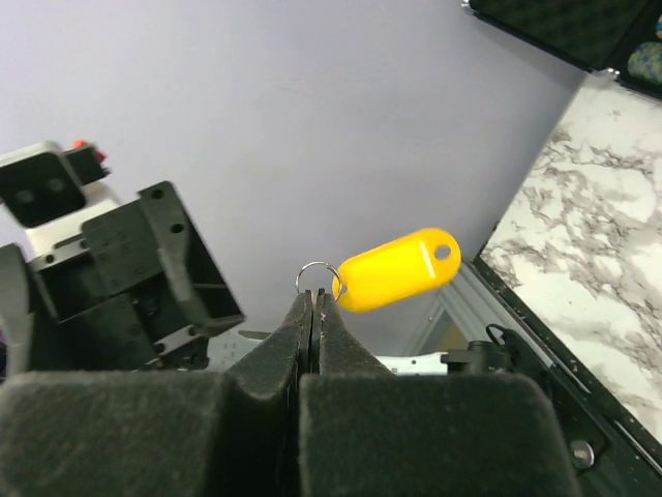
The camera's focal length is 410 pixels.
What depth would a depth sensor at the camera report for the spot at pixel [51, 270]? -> ~22.3 cm
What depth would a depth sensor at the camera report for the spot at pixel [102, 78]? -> ~52.7 cm
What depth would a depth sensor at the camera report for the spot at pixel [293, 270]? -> ~72.4 cm
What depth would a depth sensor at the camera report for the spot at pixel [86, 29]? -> ~50.0 cm
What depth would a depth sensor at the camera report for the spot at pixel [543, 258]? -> ~58.6 cm
